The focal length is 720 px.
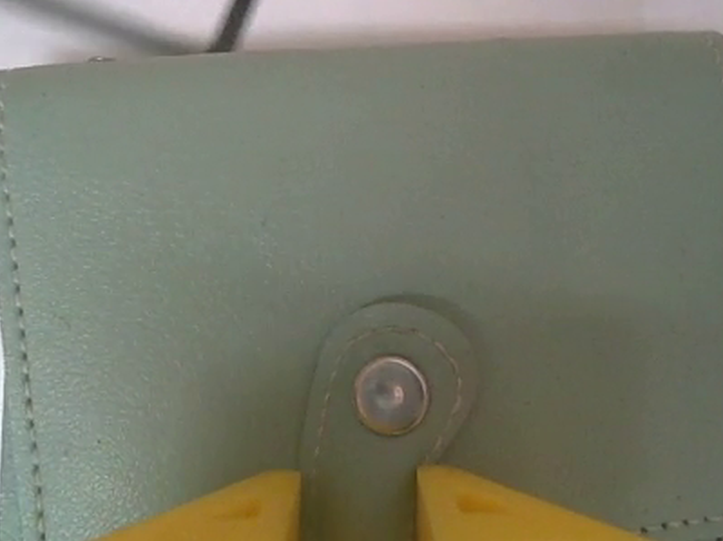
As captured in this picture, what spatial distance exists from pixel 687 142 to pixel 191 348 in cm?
7.7

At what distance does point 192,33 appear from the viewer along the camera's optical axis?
0.12 m

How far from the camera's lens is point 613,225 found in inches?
4.00

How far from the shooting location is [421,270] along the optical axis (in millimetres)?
98

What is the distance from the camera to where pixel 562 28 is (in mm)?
122

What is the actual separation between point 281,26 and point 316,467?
0.231 feet

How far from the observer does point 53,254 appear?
0.313ft

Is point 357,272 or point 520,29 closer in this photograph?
point 357,272

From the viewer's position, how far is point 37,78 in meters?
0.10

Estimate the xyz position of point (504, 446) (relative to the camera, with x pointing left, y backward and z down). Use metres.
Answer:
(-0.019, -0.097, 0.024)

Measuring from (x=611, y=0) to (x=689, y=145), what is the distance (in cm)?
3.4

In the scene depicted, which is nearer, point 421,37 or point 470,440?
point 470,440

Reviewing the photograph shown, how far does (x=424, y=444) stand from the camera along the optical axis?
9.5cm

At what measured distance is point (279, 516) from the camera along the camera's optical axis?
7.7cm

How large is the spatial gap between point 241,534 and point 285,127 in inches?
2.09

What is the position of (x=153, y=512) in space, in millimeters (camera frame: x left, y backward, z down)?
(27, -94, 32)

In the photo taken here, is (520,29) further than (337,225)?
Yes
